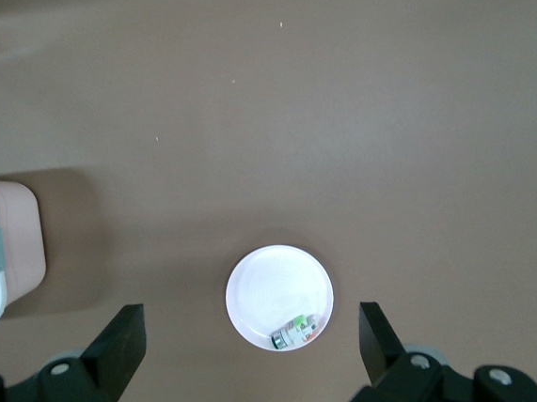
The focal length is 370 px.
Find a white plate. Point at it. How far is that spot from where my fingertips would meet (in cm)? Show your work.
Where the fingertips would meet: pixel (252, 310), depth ≈ 16.4 cm
White plate: pixel (278, 284), depth ≈ 63.4 cm
Forward = object depth - fingertip depth = 63.4 - 16.4 = 47.0 cm
Right of the fingertips ≈ 1.6 cm
Down from the fingertips ≈ 12.5 cm
Straight-line distance = sqrt(forward^2 + right^2 + down^2) = sqrt(47.0^2 + 1.6^2 + 12.5^2) = 48.7 cm
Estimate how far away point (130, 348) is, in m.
0.134
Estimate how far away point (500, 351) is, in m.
0.634
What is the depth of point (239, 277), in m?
0.632
